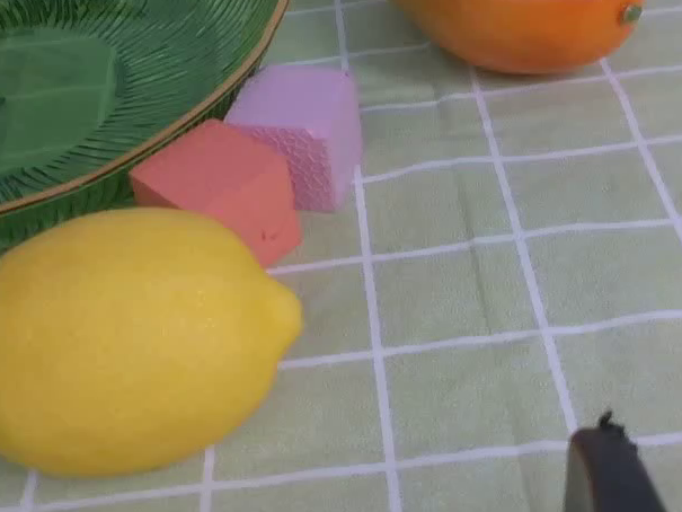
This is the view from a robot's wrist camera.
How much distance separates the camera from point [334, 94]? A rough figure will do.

It's about 32 cm away.

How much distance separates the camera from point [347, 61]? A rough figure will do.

It's about 40 cm away.

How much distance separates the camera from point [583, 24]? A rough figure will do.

It's about 34 cm away.

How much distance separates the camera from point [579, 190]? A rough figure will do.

It's about 33 cm away.

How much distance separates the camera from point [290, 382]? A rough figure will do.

It's about 28 cm away.

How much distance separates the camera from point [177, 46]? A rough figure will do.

It's about 42 cm away.

